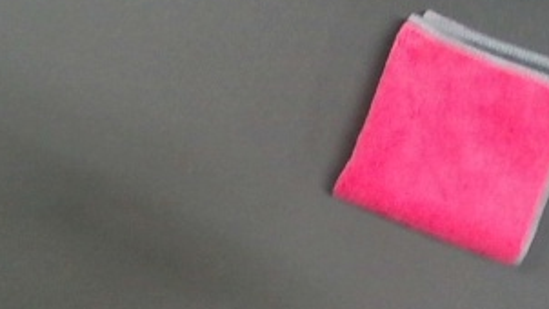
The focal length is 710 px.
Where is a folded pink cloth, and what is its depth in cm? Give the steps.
Location: (464, 162)
Endpoints: (427, 233), (506, 44)
Span in the image = √((506 − 427)² + (233 − 44)²) = 205 px
Physical span ≈ 12.1 cm
Depth = focal length × physical span / span in the image = 710 × 12.1 / 205 = 41.9 cm
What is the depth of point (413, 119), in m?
0.415
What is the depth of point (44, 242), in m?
0.480
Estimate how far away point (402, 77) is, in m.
0.411
